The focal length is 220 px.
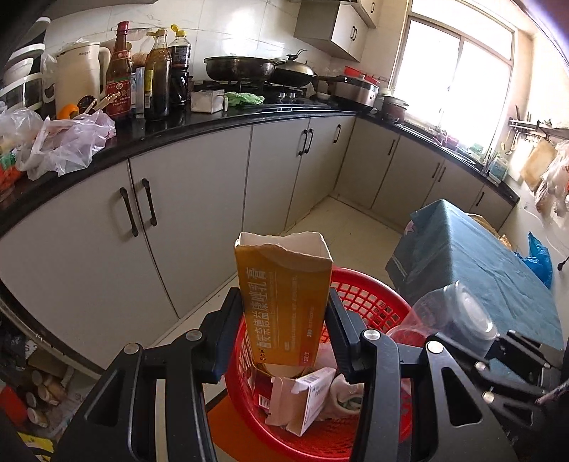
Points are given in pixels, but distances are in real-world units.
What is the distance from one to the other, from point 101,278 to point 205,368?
1.698 feet

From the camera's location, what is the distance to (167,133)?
0.375 metres

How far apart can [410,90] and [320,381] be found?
2.266m

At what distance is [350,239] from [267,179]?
83.5cm

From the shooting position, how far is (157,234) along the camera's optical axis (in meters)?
0.499

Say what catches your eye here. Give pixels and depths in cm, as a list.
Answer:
- red basket [373, 306]: 23.5 cm
- small white box [312, 395]: 14.7 cm
- orange carton [284, 302]: 10.2 cm

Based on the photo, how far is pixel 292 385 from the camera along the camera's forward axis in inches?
5.83

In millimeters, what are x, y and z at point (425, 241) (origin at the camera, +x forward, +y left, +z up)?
(484, -371, -15)

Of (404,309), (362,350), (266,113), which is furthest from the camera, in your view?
(266,113)

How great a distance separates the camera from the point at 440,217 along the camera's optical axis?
17.79 inches

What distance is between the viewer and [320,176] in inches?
53.03

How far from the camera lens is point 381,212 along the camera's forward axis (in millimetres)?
1637

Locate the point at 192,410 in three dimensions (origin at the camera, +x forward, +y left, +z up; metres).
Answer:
(0.042, 0.025, -0.049)

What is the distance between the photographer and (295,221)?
54.87 inches

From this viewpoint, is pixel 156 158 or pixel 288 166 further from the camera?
pixel 288 166

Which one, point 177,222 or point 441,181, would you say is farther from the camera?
point 441,181

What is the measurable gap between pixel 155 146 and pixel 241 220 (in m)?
0.488

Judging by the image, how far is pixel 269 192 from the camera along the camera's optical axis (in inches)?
35.77
